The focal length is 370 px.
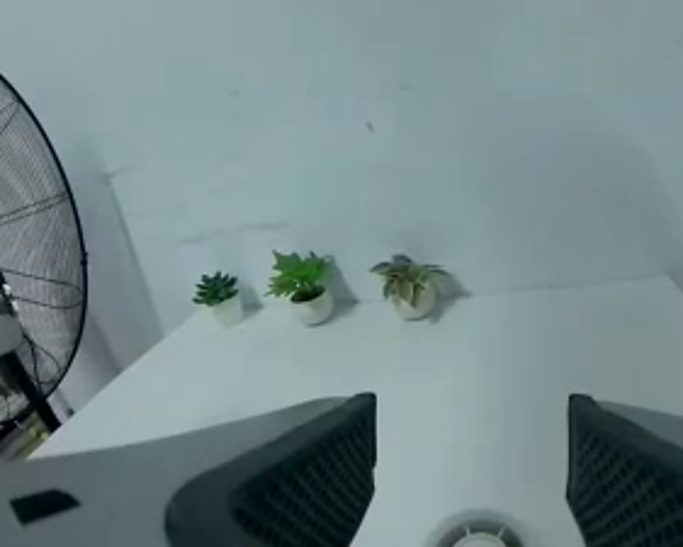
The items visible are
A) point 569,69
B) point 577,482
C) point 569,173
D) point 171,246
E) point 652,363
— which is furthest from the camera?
point 171,246

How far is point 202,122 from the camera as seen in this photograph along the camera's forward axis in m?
0.552

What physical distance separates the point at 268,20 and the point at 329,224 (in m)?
0.290

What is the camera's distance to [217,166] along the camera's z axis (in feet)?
1.881

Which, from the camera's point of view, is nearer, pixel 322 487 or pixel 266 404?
pixel 322 487

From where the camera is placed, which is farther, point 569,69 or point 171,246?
point 171,246

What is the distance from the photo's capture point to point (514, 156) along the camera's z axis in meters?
0.378

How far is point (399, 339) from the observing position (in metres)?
0.449

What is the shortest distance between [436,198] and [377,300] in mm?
179

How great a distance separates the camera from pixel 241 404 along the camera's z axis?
1.416ft

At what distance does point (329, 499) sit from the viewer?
0.281 feet

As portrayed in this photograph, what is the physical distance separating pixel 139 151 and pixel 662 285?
32.92 inches

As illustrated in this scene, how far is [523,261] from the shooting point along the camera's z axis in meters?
0.425

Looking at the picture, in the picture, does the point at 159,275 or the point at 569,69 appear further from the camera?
the point at 159,275

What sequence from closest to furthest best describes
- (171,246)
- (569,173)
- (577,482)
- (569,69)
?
(577,482), (569,69), (569,173), (171,246)

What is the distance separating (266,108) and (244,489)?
512mm

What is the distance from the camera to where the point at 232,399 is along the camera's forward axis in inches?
17.56

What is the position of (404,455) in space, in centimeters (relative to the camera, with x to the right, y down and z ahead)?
(4.5, 15.3, 29.7)

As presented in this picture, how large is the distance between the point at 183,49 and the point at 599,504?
66.9 centimetres

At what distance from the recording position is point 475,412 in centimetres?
30.8

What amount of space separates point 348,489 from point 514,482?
20.7 centimetres

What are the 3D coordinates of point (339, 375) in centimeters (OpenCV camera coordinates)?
(-0.5, 11.4, 42.5)

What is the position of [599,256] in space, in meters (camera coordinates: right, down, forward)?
(0.313, -0.013, 0.377)
